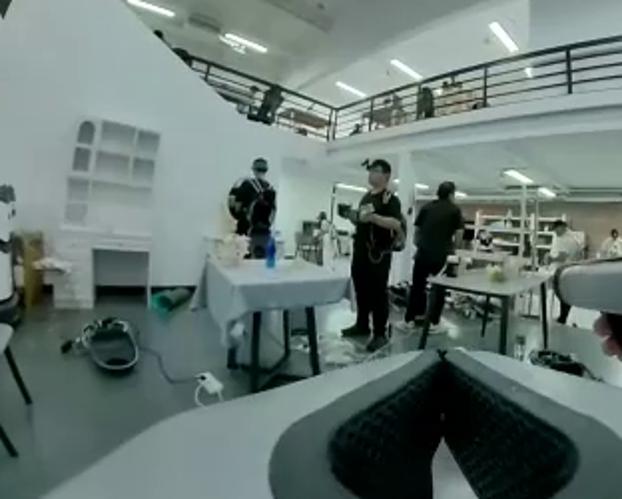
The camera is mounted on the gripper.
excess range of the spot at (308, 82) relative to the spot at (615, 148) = 20.8 ft
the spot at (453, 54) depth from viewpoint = 21.7 ft
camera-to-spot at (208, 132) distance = 15.2 ft
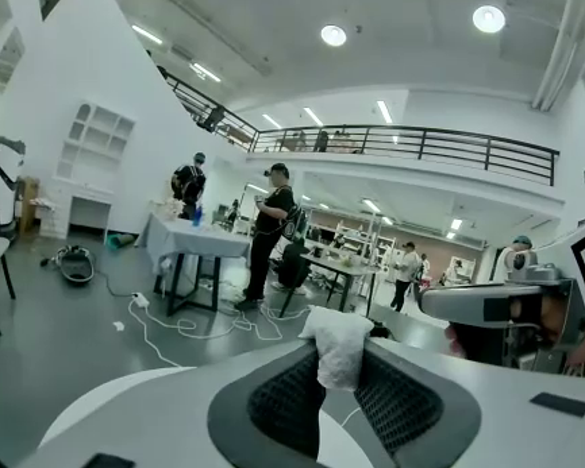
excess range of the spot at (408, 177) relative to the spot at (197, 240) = 6.9 ft
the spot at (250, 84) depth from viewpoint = 25.7 ft
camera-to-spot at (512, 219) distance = 10.9 ft
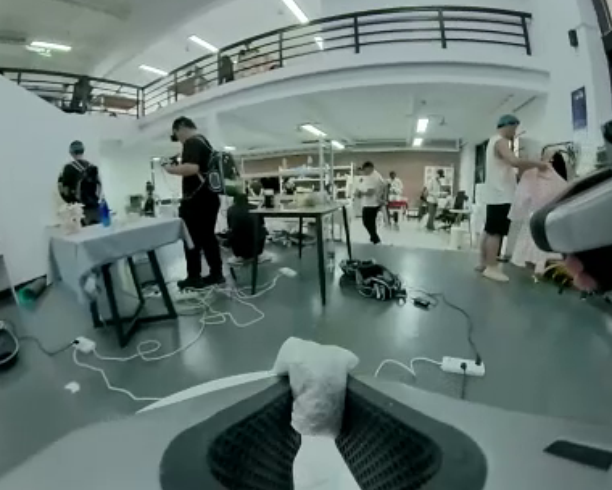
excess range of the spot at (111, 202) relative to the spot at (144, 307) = 12.3 ft
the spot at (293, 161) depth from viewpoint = 23.7 ft
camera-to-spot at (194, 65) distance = 17.4 ft
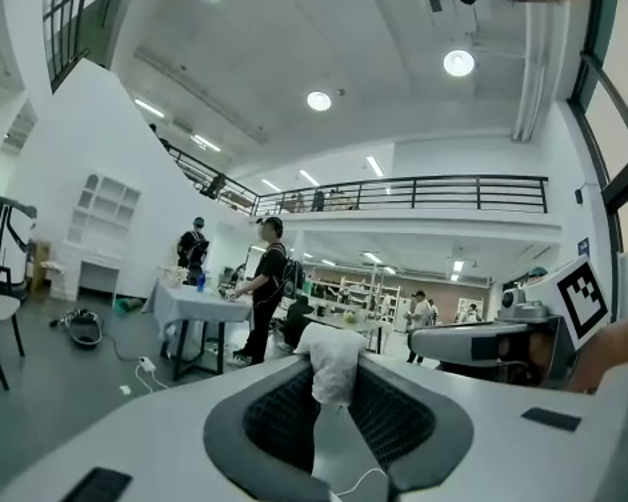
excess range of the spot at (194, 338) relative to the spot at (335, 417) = 3.9 ft
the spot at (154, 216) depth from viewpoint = 12.0 ft
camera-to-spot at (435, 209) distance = 12.5 ft
